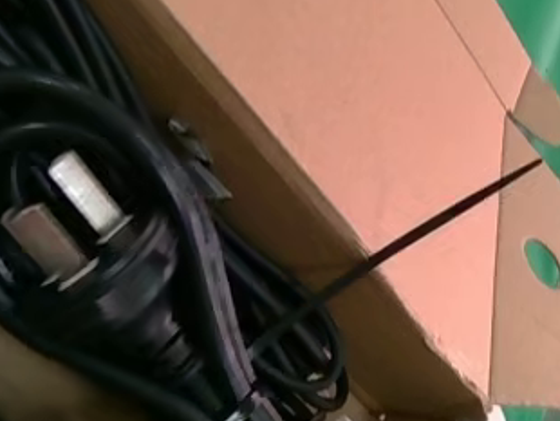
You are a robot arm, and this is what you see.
**What is the distance between the camera and the spot at pixel (459, 327)?
A. 245 millimeters
B. 113 millimeters
C. 52 millimeters
D. 24 millimeters**
A

**What is the distance between the camera and the spot at pixel (163, 190)?
A. 145 millimeters
B. 101 millimeters
C. 206 millimeters**
A

**What is the distance between the camera and the spot at pixel (420, 134)?
A. 533 millimeters
B. 268 millimeters
C. 378 millimeters**
B

**What is the distance between the camera and the spot at pixel (333, 112)?
A. 88 millimeters
B. 140 millimeters
C. 359 millimeters
D. 224 millimeters**
D

**What is the distance between the camera and the spot at pixel (215, 94)?
A. 188 millimeters
B. 283 millimeters**
A

**What is the distance between the camera and the spot at pixel (275, 346)?
A. 340 millimeters
B. 218 millimeters**
B

